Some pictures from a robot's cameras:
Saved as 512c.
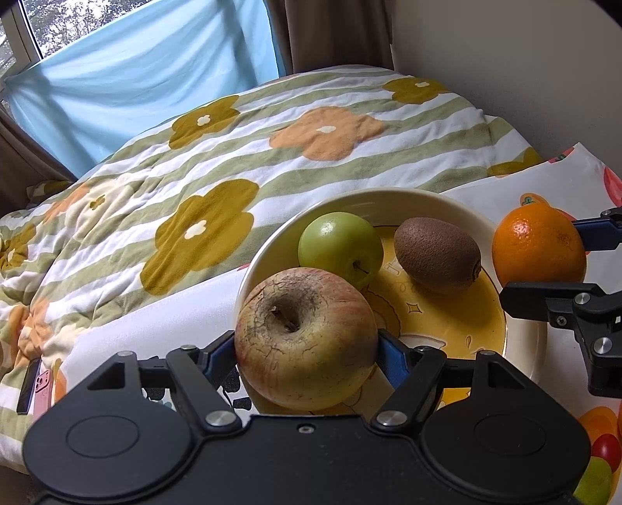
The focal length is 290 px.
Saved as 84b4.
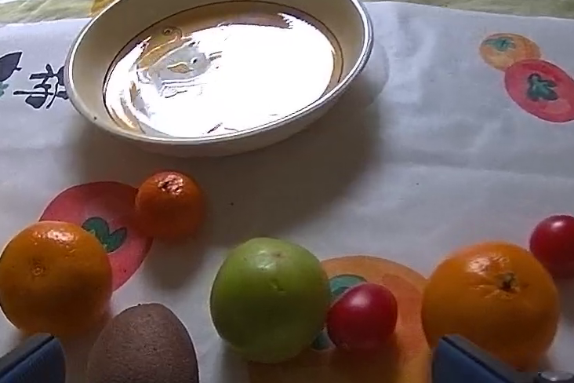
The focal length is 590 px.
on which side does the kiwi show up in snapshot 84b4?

left

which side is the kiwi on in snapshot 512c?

right

